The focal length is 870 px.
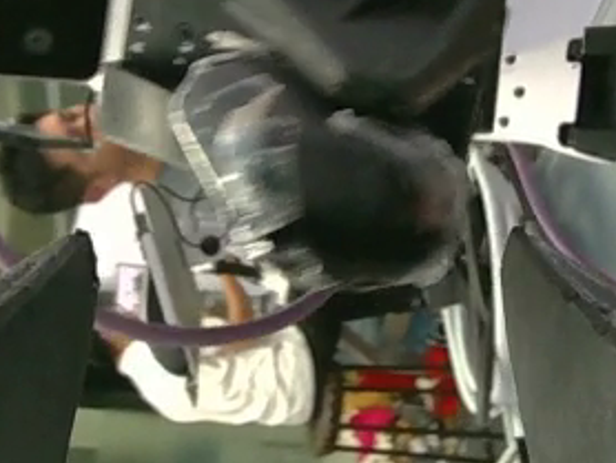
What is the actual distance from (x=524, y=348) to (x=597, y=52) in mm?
353

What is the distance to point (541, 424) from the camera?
4.85 inches

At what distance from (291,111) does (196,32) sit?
110 mm

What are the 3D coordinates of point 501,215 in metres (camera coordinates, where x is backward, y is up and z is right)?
(-0.831, 0.016, 0.186)

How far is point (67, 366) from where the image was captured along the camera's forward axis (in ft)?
0.417

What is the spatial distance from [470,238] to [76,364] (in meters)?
0.815

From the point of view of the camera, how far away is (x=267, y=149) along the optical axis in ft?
0.418

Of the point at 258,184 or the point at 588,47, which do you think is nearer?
the point at 258,184

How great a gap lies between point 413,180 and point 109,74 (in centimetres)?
13.9

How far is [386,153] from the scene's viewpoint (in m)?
0.128

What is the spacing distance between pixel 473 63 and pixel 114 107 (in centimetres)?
11.2

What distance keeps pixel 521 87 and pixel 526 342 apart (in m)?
0.369

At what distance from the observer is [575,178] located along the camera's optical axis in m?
0.833

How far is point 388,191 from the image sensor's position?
0.413 ft

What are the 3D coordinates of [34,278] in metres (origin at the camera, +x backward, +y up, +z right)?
(-0.118, -0.006, -0.036)

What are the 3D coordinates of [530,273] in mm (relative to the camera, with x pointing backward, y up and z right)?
(-128, -6, 33)

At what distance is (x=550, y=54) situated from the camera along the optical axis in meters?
0.465

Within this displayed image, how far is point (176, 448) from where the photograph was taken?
15.894 feet

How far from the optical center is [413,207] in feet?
0.419
